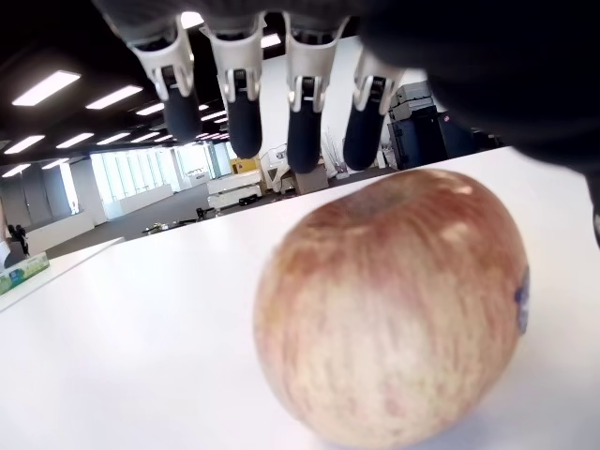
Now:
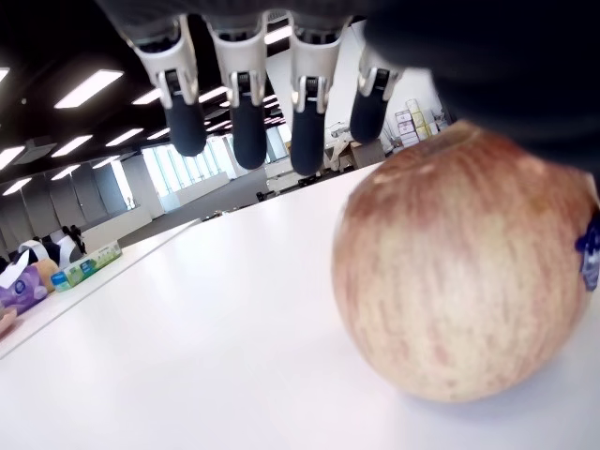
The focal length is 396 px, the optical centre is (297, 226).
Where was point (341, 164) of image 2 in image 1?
[283, 186]
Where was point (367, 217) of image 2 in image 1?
moved
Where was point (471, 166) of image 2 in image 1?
moved
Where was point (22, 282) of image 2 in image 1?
out of view
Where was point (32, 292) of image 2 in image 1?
out of view
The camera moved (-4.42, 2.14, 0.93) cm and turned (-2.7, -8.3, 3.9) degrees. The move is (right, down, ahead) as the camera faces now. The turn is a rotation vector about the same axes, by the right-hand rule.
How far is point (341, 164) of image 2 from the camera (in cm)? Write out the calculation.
Same point in image 1: (283, 186)
Lens distortion: small
With the camera's turn undone = (283, 186) rotated by (2.7, 8.3, -3.9) degrees = (337, 166)
Parallax in x = 337 - 341 = -4 px, too small to triangulate
Depth ≈ 540.7 cm
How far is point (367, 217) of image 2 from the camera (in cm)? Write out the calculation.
Same point in image 1: it moved, so can't triangulate
Depth ≈ 8.4 cm
